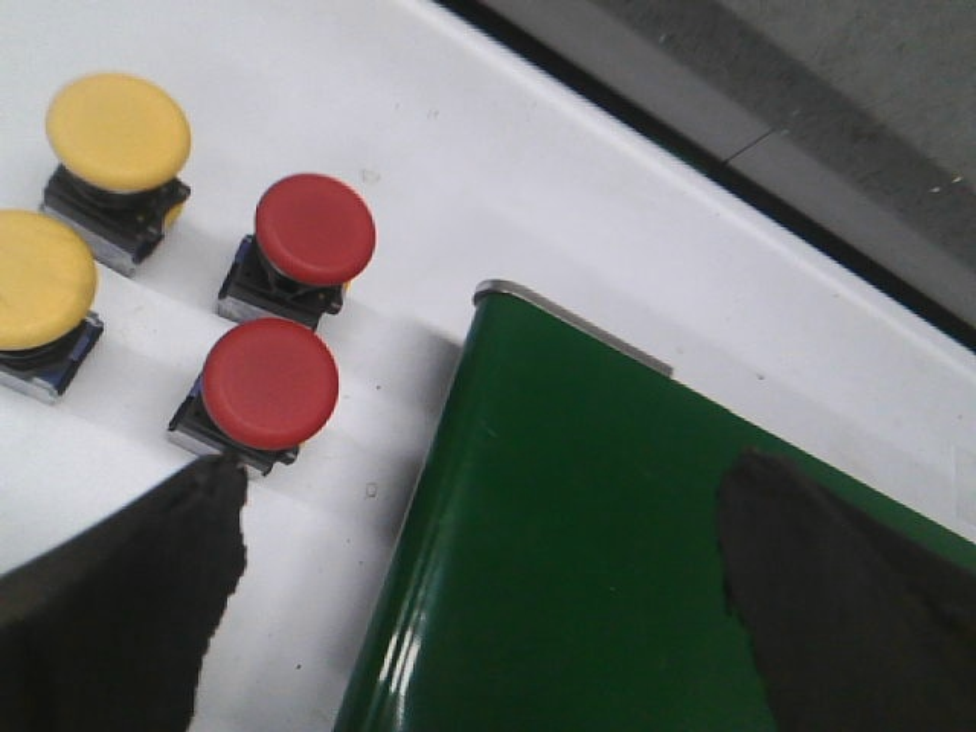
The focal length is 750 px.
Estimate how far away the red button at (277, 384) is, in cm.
20.6
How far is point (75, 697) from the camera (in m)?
0.069
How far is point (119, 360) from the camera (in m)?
0.267
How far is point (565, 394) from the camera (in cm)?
26.4
